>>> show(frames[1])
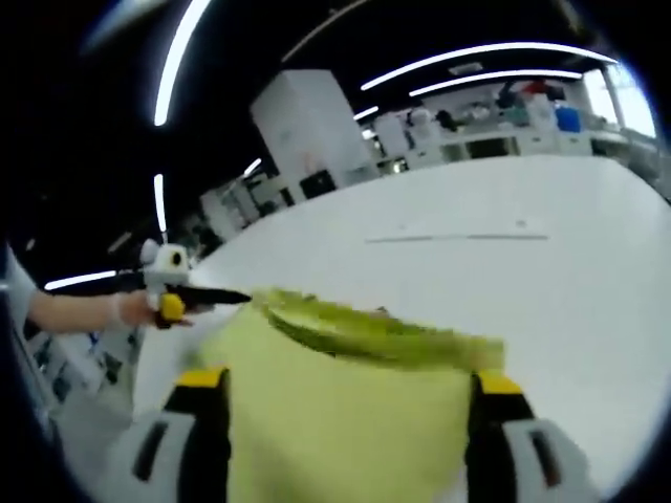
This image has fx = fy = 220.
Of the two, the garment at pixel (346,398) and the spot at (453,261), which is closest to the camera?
garment at pixel (346,398)
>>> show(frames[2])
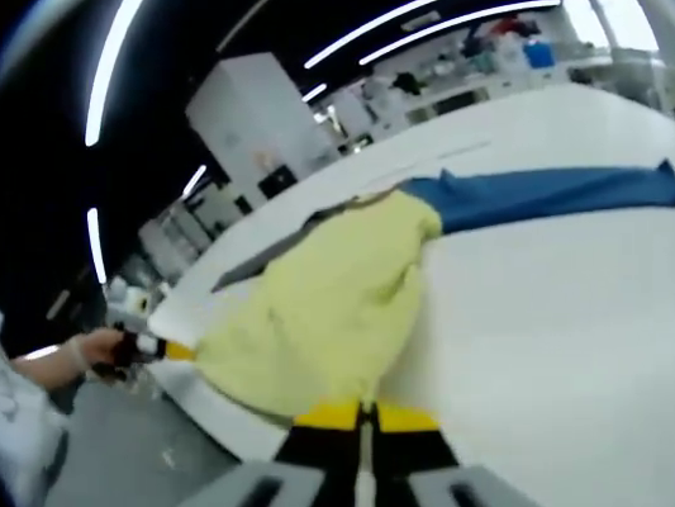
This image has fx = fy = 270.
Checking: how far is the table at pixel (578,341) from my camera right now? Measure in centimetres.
10.3
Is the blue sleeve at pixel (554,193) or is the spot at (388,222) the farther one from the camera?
spot at (388,222)
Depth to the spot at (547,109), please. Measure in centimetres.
43.3
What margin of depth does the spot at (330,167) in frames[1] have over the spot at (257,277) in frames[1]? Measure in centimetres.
206.0
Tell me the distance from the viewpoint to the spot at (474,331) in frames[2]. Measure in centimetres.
16.1
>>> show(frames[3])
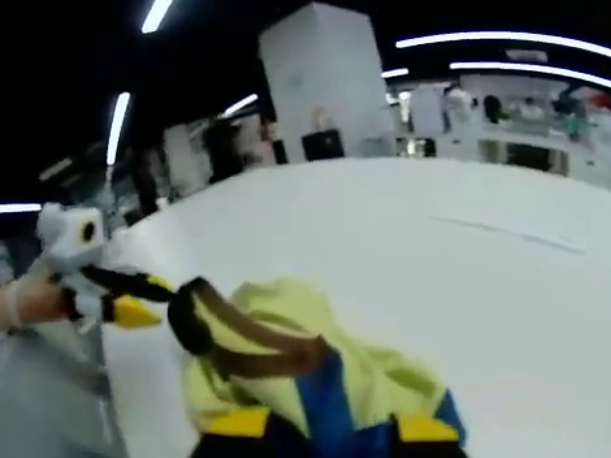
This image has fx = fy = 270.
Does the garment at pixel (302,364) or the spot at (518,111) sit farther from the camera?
spot at (518,111)
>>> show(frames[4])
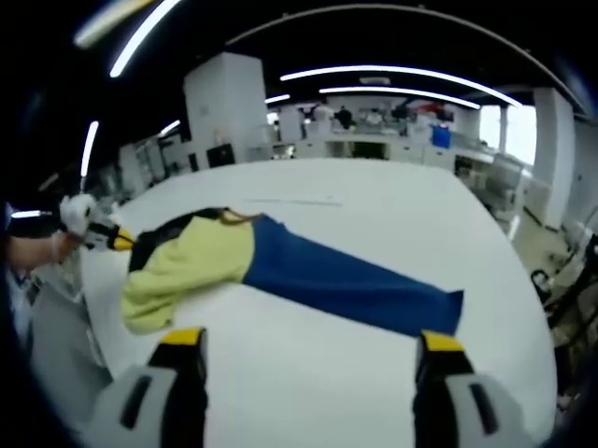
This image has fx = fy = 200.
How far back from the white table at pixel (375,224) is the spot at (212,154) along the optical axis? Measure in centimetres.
203.8
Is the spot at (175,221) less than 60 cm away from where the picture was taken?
Yes
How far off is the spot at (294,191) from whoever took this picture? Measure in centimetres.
60.5
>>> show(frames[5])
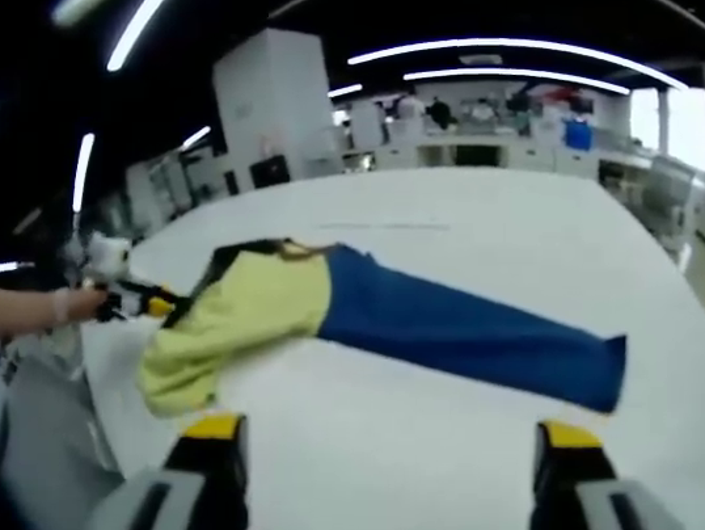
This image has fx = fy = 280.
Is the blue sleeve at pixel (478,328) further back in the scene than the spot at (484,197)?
No
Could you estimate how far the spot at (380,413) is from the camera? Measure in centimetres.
19.2
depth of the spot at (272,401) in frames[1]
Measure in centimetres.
16.5
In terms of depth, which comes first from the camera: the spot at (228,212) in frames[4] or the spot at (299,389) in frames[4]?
spot at (299,389) in frames[4]
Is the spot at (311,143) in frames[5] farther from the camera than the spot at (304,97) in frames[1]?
Yes
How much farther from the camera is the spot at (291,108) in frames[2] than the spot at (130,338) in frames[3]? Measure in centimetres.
268.9
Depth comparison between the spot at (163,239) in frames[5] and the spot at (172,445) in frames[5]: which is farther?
spot at (163,239) in frames[5]
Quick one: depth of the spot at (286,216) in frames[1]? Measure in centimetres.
112.9
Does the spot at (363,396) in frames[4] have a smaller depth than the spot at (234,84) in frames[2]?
Yes
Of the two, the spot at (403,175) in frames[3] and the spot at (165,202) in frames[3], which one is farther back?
spot at (165,202) in frames[3]
